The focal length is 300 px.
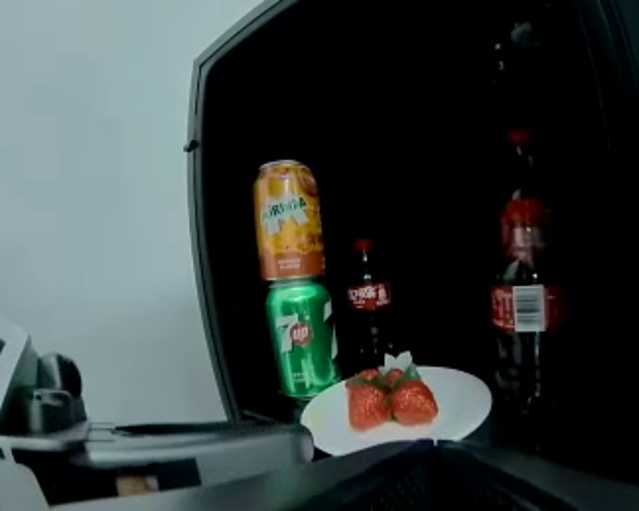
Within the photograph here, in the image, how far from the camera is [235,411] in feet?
0.831

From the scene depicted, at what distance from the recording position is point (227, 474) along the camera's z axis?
10.6 centimetres

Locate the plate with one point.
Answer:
(466,399)

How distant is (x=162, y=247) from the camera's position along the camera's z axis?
1.730ft

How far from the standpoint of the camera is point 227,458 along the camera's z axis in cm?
10.9

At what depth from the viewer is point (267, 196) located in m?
0.263

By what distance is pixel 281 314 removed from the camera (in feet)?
0.827
